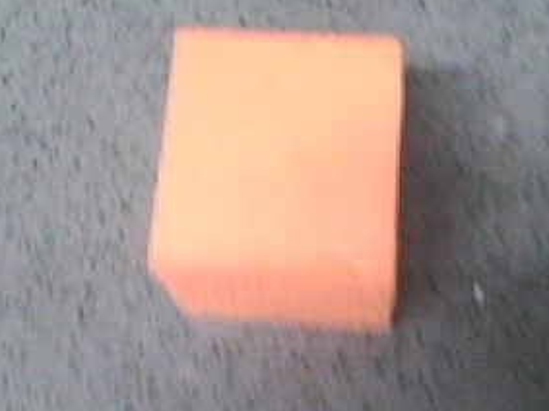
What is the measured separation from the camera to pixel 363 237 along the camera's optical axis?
0.755 feet

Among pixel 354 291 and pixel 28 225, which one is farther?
pixel 28 225

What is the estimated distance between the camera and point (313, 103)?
24.1 centimetres

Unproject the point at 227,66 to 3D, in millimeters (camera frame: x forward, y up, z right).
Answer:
(245, 36, -12)

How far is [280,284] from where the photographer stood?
0.794 feet

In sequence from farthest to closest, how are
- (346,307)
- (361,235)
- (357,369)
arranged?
(357,369) > (346,307) > (361,235)

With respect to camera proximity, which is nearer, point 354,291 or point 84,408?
point 354,291

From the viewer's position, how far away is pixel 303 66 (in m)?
0.244

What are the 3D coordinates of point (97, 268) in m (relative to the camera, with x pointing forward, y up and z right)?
(0.295, -0.019, -0.054)

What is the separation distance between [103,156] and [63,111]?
0.071ft

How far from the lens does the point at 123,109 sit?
0.310 m

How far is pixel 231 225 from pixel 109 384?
0.259ft

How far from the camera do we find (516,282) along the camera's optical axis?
0.285 m

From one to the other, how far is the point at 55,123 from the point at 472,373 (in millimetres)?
151

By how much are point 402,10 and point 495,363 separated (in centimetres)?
11.6

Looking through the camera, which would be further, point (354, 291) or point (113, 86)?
point (113, 86)

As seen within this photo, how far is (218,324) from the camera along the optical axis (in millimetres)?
287

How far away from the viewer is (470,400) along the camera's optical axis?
276 mm

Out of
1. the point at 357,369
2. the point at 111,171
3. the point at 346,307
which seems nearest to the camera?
the point at 346,307

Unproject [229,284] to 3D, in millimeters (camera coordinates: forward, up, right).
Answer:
(245, -20, -11)

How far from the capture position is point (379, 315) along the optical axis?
0.267 meters

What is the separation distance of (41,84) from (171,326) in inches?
3.66

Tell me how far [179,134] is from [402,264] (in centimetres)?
8.6
